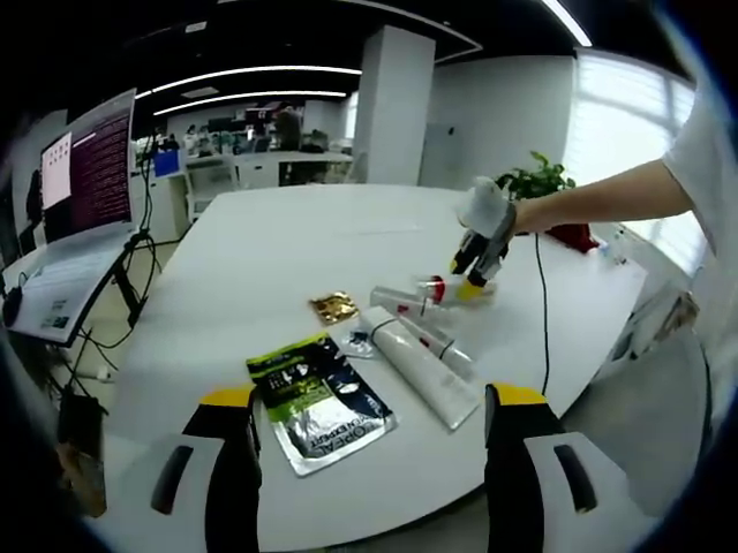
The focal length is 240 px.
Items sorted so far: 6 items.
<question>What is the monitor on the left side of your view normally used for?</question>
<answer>It is used for displaying what a computer is showing.</answer>
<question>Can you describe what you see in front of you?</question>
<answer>A white table in an office holds a green and silver packet, a small gold sachet and several tubes, while a person's arm reaches in from the right with a gripper device.</answer>
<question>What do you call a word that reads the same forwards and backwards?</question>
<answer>A word that reads the same both ways is called a palindrome.</answer>
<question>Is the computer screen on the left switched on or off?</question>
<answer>Switched on</answer>
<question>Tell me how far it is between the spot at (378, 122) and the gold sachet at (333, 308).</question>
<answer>284.8 cm.</answer>
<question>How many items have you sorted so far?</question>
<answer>I have sorted 6 items so far.</answer>
